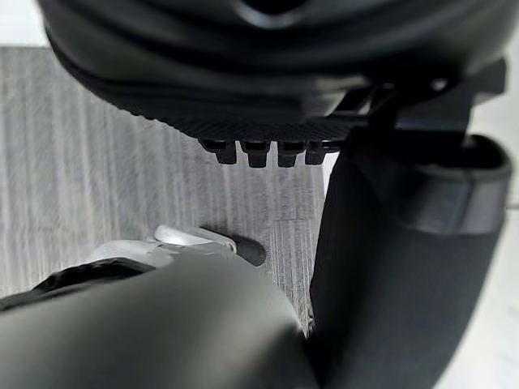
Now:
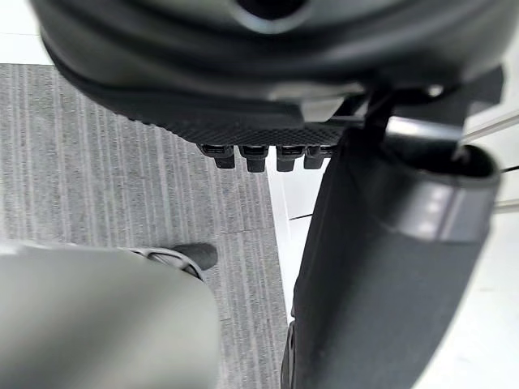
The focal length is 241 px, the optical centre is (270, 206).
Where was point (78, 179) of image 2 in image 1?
[152, 161]
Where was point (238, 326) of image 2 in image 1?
hidden
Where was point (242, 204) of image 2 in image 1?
[295, 193]
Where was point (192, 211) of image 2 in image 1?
[249, 197]
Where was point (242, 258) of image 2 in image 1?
[292, 245]
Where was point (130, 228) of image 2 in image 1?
[195, 210]
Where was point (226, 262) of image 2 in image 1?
[277, 248]
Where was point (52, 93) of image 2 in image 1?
hidden
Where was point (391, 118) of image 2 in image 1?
moved
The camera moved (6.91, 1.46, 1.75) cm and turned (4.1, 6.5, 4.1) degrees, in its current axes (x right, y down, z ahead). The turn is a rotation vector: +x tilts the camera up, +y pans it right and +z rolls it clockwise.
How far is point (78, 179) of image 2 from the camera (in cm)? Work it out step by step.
Same point in image 1: (152, 161)
Lens distortion: small
With the camera's turn undone = (152, 161) rotated by (-4.1, -6.5, -4.1) degrees = (115, 186)
Parallax in x = 115 - 78 = 37 px
Pixels from centre = 115 - 270 = -155 px
Depth = (focal length * move right - pixels from centre * move ahead) / parallax = (241 * 6.91 - (-155) * 1.75) / 37 = (1665.31 - (-271.25)) / 37 = 1936.56 / 37 = 52.3 cm
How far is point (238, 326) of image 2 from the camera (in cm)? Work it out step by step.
Same point in image 1: hidden, so can't triangulate
Estimated depth ≈ 61.8 cm
